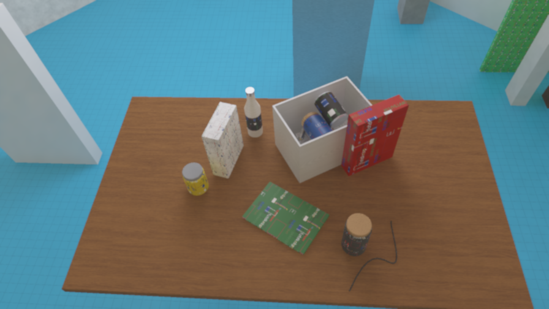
Kindly provide the distance between the book located at 286,217 and the can located at 331,110. Measure in meters. No need to be exact. -> 0.4
Report the depth value at the box located at 373,134. Measure in meters. No need to be exact. -> 1.3
Need depth of the can located at 331,110 from the camera. Measure in meters. No need to be exact. -> 1.4
Between pixel 288,144 and pixel 318,306, which is at greater depth? -> pixel 318,306
Guess how far the bottle located at 253,114 is from the lens. Measure in meters. No need to be exact. -> 1.5
How much is the distance from the bottle located at 253,114 to the box located at 373,134, in meters? No need to be exact. -> 0.4
Depth check: which is nearer the camera, pixel 165,299 or the book located at 286,217? -> book located at 286,217
